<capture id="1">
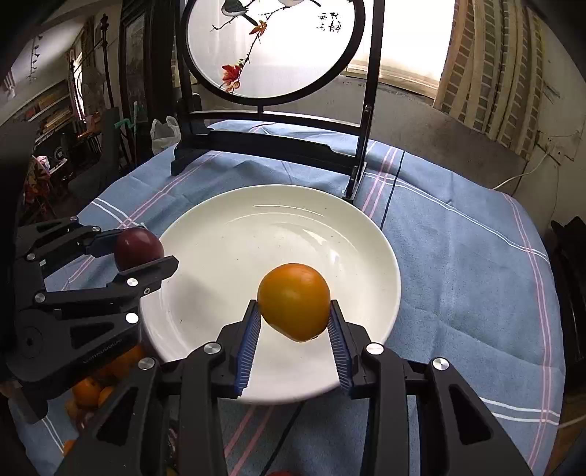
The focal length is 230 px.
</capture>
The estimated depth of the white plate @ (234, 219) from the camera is 27.8 centimeters.
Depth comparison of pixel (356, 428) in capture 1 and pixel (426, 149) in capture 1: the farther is pixel (426, 149) in capture 1.
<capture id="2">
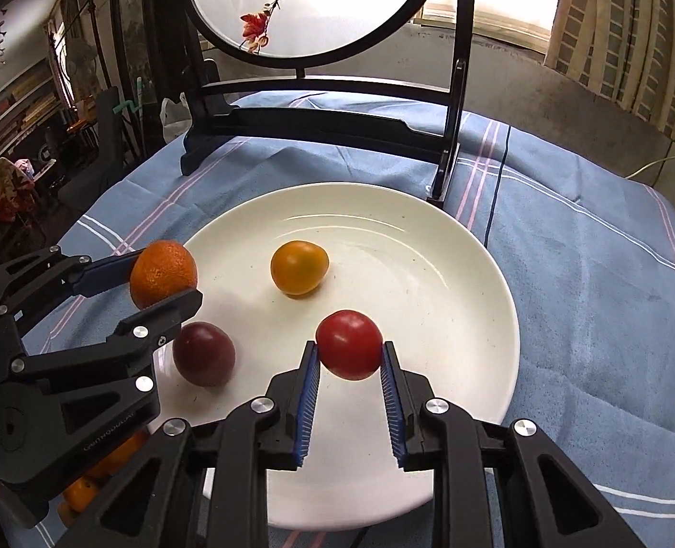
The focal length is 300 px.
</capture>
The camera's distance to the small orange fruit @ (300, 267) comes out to 19.6 centimeters.
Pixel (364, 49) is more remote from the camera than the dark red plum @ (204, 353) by 6.9 centimeters.
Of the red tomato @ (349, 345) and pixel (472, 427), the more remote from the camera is the red tomato @ (349, 345).
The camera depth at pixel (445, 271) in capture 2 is 20.7 centimeters.
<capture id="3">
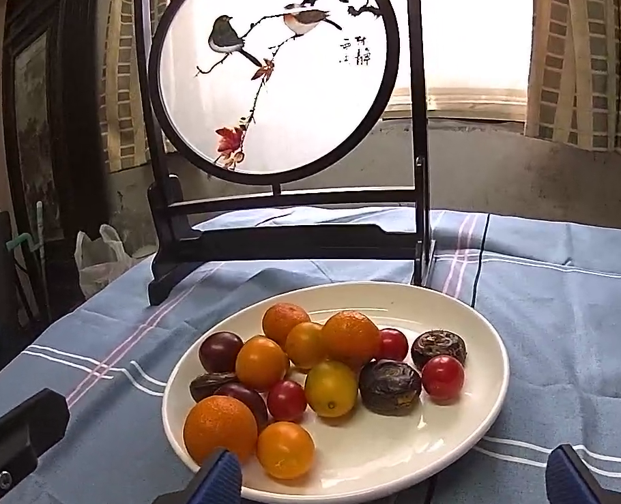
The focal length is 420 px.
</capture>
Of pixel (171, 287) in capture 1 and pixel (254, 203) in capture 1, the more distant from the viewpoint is pixel (254, 203) in capture 1.
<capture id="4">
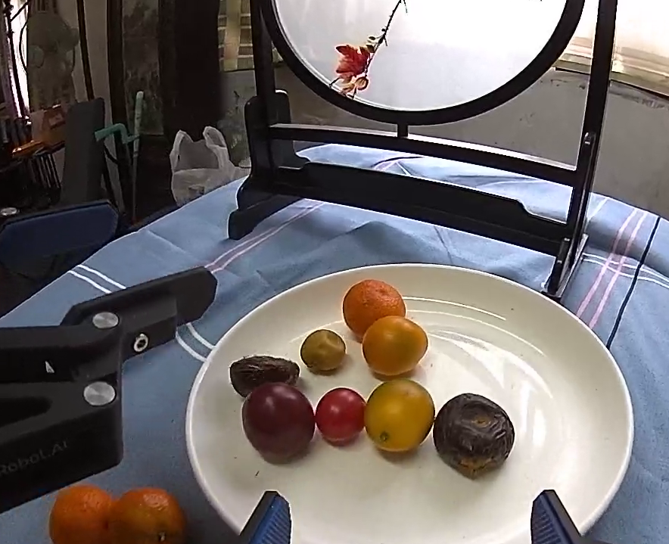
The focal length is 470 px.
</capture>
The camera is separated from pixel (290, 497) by 22.1 centimeters.
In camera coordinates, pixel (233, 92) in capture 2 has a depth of 31.3 centimeters.
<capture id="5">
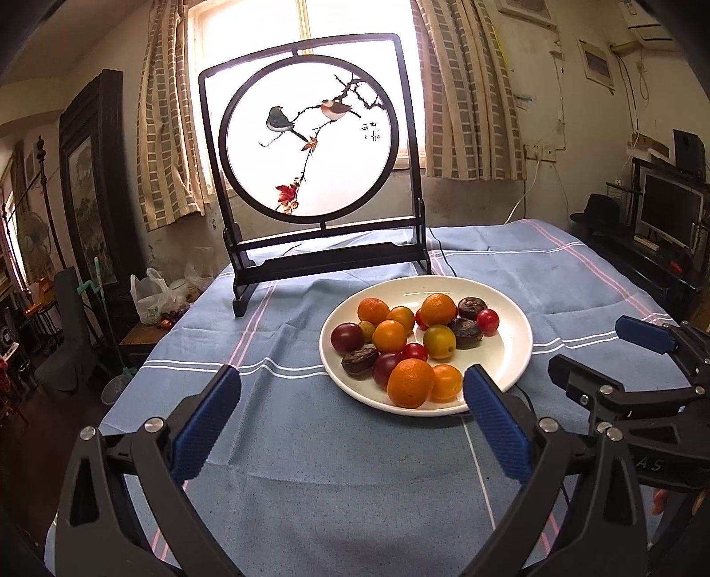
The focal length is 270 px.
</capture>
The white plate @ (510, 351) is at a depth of 27.1 centimeters.
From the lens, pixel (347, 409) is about 25.8 centimeters away.
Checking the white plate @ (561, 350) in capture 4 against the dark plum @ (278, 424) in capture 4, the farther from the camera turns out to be the white plate.
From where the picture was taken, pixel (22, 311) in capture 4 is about 42.8 centimeters away.
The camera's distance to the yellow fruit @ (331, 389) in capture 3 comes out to 26.1 centimeters.
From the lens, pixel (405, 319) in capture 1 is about 20.1 centimeters away.
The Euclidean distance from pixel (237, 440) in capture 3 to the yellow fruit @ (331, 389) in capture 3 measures 7.4 centimeters.
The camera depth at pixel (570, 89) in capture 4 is 89.5 centimeters.
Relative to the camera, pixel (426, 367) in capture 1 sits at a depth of 6.5 centimeters.
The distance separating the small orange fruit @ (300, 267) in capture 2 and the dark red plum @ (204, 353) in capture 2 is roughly 8.4 centimeters.
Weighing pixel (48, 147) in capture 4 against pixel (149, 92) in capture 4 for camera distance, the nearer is pixel (149, 92) in capture 4.
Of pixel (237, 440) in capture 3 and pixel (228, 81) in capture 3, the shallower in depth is pixel (237, 440) in capture 3.
